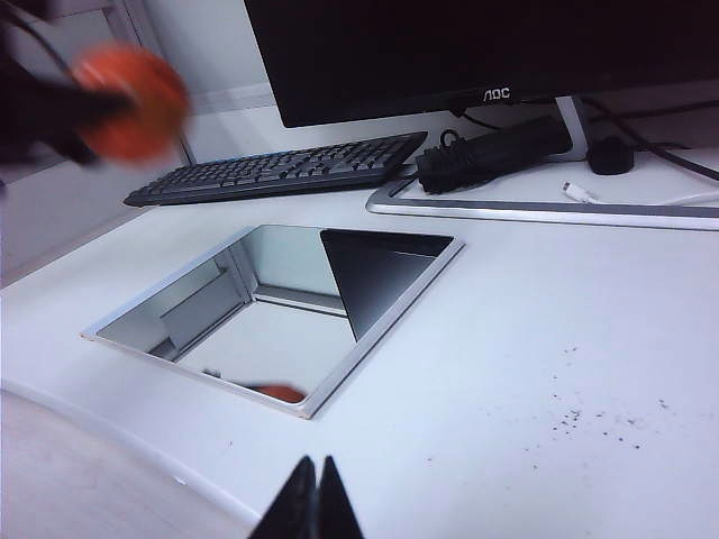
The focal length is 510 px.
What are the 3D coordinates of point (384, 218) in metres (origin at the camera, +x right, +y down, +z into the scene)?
(0.018, -0.048, 0.495)

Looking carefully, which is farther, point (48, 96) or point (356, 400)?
point (48, 96)

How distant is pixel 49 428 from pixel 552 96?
0.43 metres

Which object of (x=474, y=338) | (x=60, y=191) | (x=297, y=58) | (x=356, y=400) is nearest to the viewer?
(x=356, y=400)

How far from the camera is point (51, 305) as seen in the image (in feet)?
1.65

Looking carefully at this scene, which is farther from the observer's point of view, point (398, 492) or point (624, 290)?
point (624, 290)

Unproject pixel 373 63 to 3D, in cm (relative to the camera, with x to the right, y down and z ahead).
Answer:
(0.7, -19.2, 48.1)

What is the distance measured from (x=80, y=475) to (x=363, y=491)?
169 millimetres

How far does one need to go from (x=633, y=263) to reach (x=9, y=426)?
424mm

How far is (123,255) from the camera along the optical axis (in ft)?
1.92

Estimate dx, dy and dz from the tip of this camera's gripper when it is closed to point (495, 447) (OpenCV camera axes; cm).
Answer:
(6.7, 4.3, 13.2)

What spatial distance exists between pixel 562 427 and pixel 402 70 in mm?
349

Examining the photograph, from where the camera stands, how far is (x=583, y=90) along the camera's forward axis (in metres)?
0.39

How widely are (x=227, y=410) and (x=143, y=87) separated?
0.21 metres

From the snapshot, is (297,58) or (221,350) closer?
(221,350)

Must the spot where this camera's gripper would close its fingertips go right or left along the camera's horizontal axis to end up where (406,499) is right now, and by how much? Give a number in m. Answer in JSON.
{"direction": "right", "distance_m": 0.026}

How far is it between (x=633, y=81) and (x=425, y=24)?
0.17 meters

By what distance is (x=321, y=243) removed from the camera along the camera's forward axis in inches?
18.57

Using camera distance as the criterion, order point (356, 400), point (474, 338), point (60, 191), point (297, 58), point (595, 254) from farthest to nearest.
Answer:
point (60, 191), point (297, 58), point (595, 254), point (474, 338), point (356, 400)

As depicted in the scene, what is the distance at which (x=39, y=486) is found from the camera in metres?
0.28

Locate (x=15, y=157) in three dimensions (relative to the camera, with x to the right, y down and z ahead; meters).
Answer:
(-0.207, -0.065, 0.302)

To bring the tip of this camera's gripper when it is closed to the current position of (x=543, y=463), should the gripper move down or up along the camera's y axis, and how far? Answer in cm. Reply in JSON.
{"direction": "down", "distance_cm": 4.5}

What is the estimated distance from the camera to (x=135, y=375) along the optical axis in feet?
1.16

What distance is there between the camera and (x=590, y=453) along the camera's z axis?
21.4 centimetres

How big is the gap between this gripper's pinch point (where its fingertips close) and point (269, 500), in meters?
0.16

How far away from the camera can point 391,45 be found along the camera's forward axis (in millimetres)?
459

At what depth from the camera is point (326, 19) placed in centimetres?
48.7
